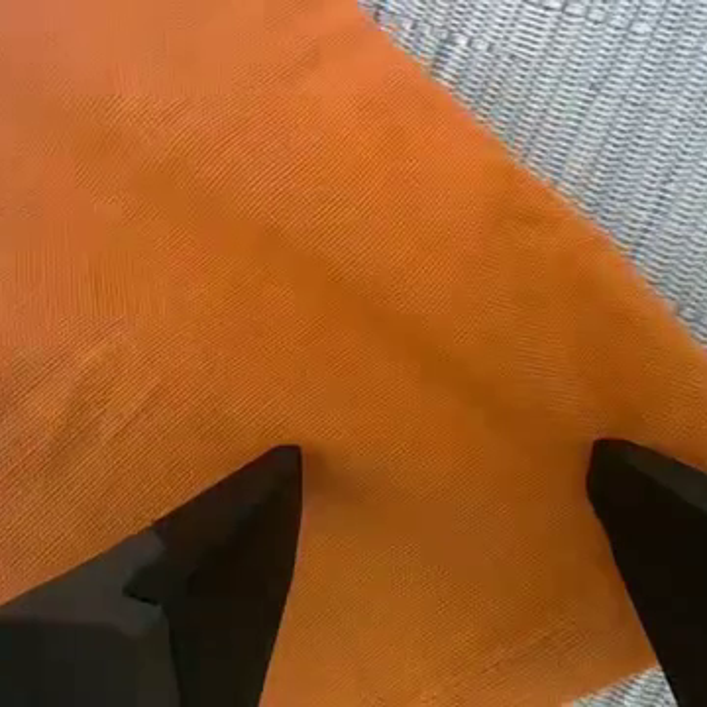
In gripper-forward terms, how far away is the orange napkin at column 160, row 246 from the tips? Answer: That'd be 0.9 inches.
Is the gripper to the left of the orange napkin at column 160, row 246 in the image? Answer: no
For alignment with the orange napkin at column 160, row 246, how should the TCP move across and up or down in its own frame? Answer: Shift 2.1 inches to the left and 1.4 inches up.
